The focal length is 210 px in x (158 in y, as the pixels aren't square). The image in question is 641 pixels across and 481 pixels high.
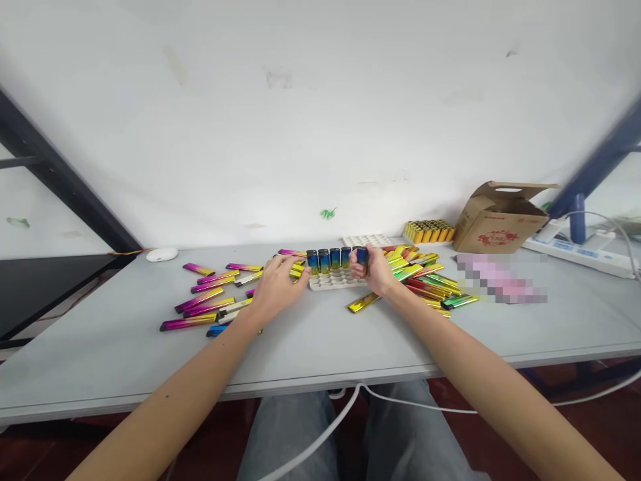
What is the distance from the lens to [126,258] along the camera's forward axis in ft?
1.867

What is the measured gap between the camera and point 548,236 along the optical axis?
1.646 feet

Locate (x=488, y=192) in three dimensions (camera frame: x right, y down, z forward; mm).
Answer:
(378, -142, 457)

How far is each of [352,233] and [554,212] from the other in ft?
1.919

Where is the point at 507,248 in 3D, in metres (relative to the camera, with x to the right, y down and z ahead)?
(0.448, 0.024, 0.483)

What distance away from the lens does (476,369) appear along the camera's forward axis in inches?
8.86

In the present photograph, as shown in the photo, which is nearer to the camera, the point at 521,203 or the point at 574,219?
the point at 521,203

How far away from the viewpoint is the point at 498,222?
0.434m

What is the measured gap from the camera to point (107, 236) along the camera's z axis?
0.532 metres

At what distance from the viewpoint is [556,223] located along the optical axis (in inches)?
18.81

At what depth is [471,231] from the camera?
475 mm

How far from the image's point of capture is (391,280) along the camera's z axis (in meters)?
0.314

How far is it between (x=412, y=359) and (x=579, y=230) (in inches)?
25.25

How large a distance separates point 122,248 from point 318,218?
49.9cm

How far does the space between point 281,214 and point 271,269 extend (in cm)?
24.8

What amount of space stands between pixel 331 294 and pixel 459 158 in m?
0.473

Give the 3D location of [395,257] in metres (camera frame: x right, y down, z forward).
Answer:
(0.173, 0.051, 0.477)

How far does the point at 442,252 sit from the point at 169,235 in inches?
27.43

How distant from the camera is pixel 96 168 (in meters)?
0.516

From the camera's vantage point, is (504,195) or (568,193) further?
(568,193)

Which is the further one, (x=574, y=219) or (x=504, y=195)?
(x=574, y=219)
